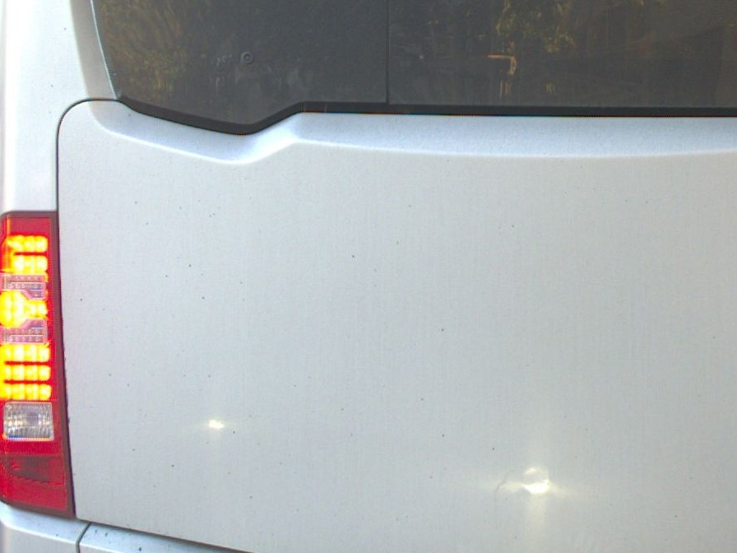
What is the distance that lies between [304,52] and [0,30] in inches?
26.8

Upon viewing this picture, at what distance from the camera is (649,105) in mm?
6295

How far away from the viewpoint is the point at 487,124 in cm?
626

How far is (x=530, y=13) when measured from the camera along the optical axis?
6.28 metres

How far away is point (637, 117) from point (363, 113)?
24.1 inches

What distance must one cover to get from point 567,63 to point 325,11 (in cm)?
55

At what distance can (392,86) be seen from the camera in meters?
6.26

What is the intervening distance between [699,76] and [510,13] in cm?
44

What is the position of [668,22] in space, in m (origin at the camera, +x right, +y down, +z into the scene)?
(0.66, -0.56, 6.23)

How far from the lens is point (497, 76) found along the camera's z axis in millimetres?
6255

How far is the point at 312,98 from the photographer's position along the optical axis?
630 centimetres

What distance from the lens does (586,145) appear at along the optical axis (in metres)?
6.26

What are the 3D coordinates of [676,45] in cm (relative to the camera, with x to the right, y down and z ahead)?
(68, -51, 626)

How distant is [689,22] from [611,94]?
234 mm

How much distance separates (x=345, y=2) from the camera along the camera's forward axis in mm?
6282

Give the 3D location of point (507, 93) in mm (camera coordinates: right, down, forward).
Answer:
(309, -402, 6233)

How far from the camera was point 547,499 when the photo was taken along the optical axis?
625 cm

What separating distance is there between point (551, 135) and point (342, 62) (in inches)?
19.5
